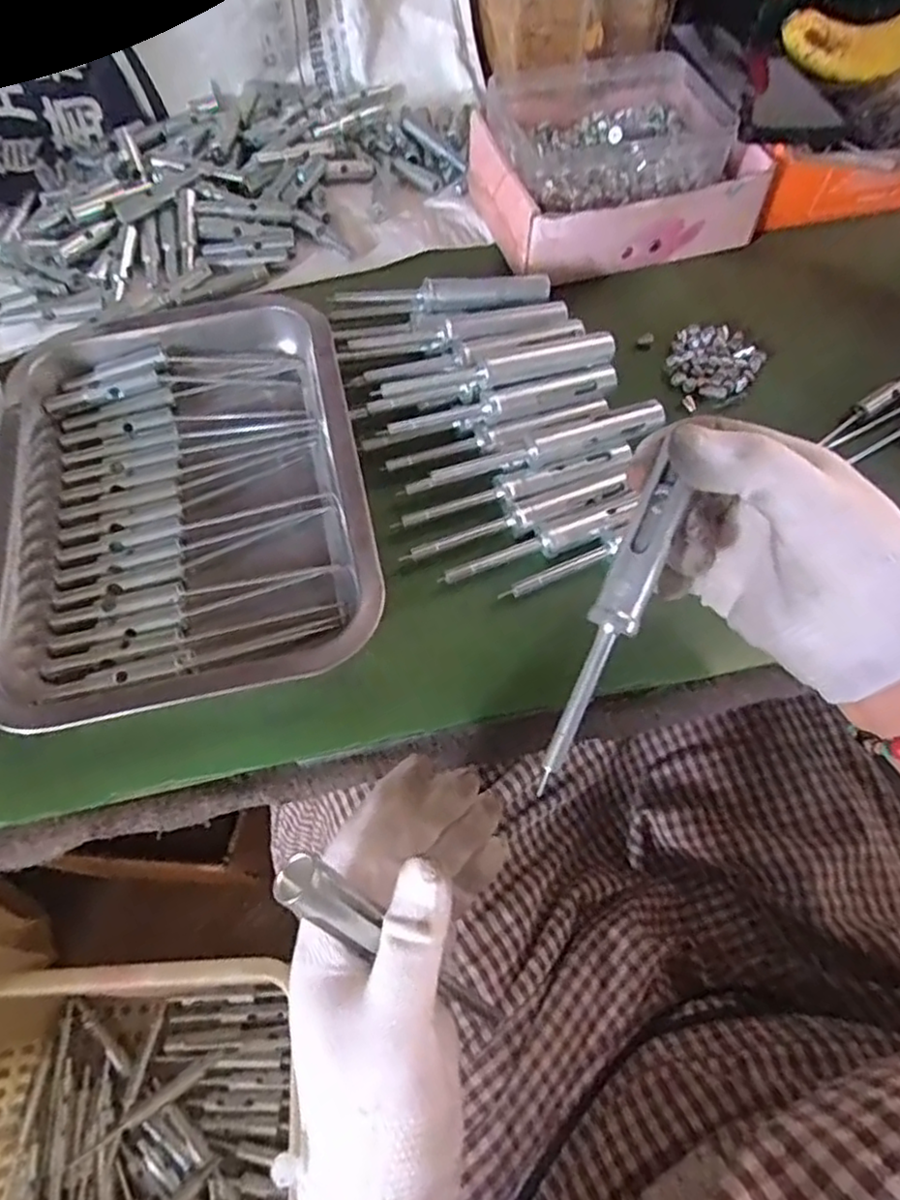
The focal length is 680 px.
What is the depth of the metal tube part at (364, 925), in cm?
25.8
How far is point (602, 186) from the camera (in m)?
0.445
